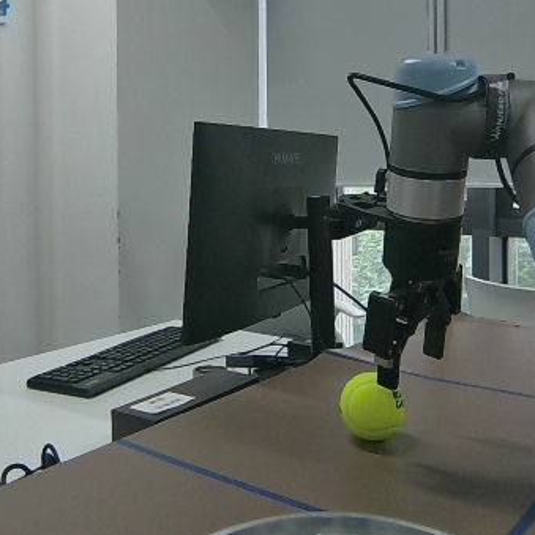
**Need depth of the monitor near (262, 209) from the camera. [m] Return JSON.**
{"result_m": 1.196}

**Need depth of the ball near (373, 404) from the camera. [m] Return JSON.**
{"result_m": 0.735}

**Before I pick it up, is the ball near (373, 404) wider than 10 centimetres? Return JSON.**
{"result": false}

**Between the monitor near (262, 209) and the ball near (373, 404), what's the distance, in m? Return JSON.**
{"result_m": 0.508}

